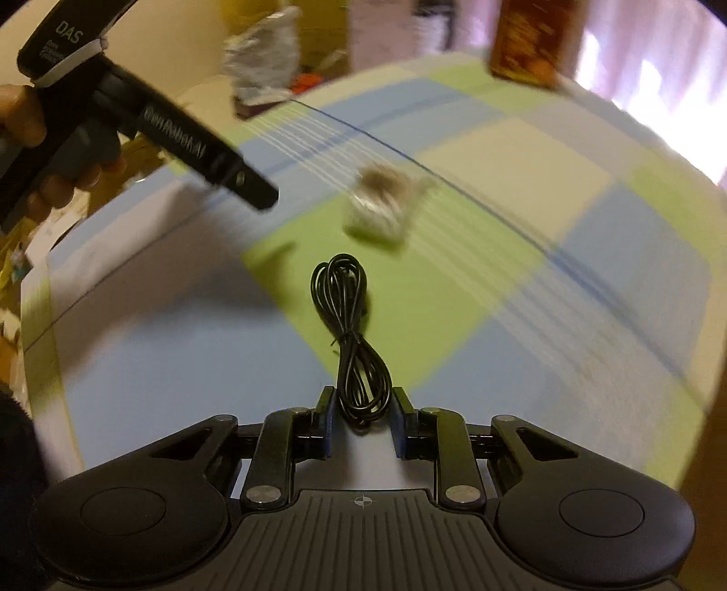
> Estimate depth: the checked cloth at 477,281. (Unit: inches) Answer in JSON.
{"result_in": 7.9}
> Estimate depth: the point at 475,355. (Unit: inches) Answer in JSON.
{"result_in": 6.9}
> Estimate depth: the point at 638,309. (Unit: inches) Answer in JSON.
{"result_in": 7.3}
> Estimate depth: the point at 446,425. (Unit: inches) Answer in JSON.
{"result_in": 3.5}
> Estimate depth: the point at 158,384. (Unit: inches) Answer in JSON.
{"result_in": 6.6}
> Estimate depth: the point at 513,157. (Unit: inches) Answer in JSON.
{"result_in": 10.6}
